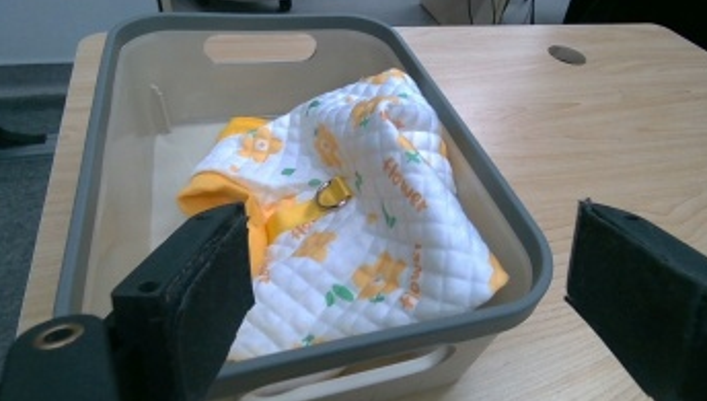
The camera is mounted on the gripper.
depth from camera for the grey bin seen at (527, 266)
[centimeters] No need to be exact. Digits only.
20
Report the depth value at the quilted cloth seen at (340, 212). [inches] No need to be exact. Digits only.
10
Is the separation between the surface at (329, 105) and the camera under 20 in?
yes
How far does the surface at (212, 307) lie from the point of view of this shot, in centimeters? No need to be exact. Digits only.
8
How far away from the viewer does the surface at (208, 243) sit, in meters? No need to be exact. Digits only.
0.08
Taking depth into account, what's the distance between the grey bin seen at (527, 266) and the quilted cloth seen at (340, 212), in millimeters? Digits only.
105
